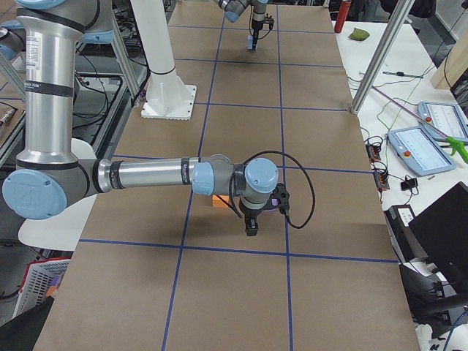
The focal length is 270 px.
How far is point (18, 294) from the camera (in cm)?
150.6
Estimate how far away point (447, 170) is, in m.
1.328
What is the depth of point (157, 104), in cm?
144.5
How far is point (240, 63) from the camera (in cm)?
169.6
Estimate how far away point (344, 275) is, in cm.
96.0
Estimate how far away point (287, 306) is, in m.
0.906
